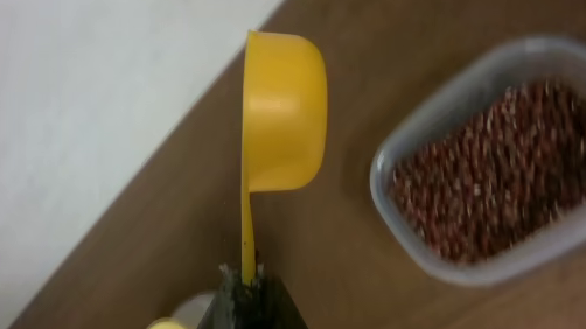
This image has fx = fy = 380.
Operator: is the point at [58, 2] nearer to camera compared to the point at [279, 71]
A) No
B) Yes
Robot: A)
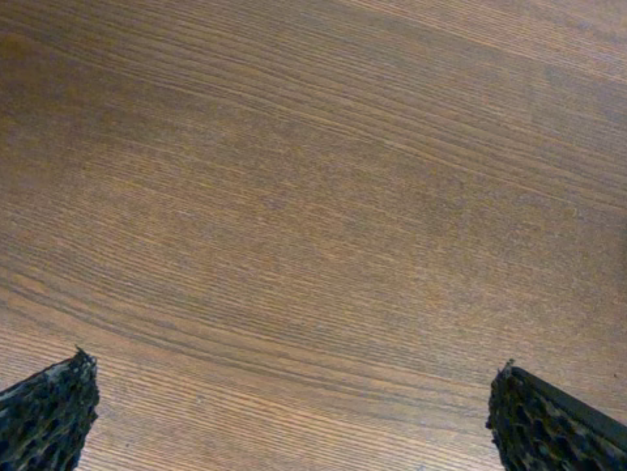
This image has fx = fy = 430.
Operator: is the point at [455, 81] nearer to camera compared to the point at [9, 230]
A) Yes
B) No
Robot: B)
